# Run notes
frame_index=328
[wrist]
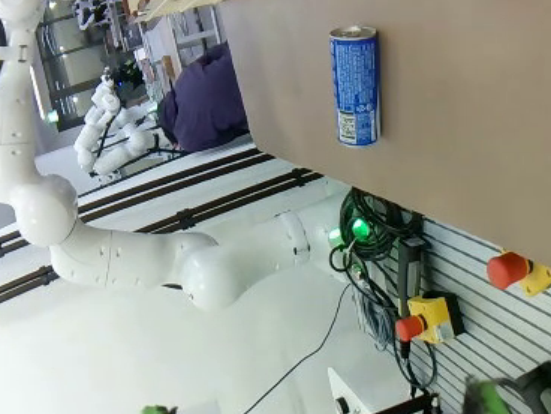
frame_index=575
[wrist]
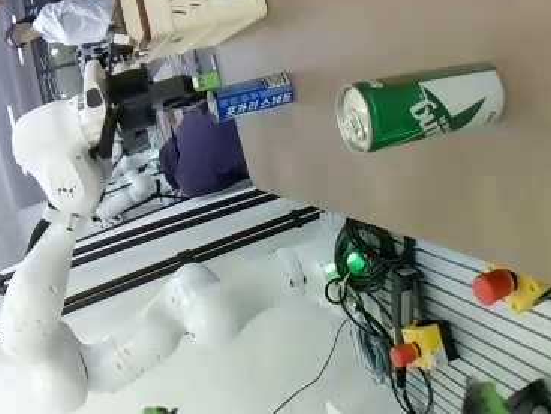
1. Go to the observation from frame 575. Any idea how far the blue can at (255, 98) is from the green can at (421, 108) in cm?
49.3 centimeters
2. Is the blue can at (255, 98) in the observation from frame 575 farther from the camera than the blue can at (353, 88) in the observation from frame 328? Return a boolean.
true
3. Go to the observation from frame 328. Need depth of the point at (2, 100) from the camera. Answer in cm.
88.1 centimeters
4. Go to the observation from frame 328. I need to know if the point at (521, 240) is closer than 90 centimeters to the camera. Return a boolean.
true
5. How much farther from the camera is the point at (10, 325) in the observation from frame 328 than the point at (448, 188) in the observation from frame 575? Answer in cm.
110.8 centimeters
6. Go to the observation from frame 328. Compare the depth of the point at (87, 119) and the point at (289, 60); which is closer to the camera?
the point at (289, 60)
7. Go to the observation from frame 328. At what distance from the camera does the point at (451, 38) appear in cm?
46.0 centimeters
